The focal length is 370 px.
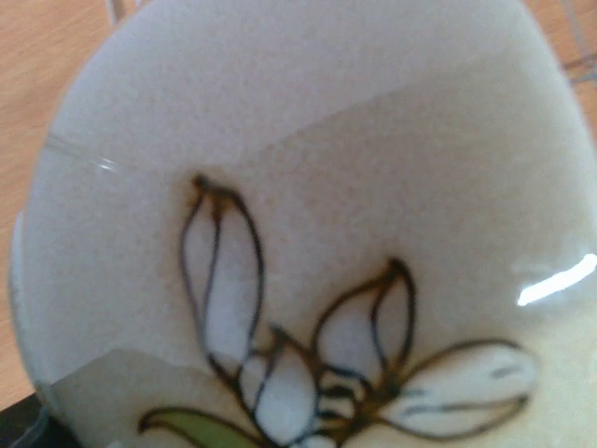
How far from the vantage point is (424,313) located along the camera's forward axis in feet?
0.908

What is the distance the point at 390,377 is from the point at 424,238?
109mm

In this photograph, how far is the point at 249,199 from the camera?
297mm

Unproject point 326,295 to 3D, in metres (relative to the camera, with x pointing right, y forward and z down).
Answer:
(0.024, 0.287, 0.058)

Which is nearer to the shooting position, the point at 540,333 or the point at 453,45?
the point at 540,333

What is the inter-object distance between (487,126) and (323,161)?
0.436 feet

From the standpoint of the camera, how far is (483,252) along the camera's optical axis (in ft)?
0.903

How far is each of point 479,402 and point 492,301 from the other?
0.074 metres

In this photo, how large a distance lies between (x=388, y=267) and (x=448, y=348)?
0.243 ft

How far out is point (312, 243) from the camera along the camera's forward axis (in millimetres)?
289

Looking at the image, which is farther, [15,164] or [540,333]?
[15,164]

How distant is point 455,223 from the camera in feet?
0.915

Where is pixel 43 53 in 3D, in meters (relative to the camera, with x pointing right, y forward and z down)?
(-0.221, 0.316, -0.146)

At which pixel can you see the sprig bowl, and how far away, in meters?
(308, 233), 0.289 meters

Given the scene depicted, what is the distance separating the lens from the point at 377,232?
11.19 inches

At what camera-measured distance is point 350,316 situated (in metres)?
0.285

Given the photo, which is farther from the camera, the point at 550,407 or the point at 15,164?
the point at 15,164

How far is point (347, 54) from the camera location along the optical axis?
11.41 inches
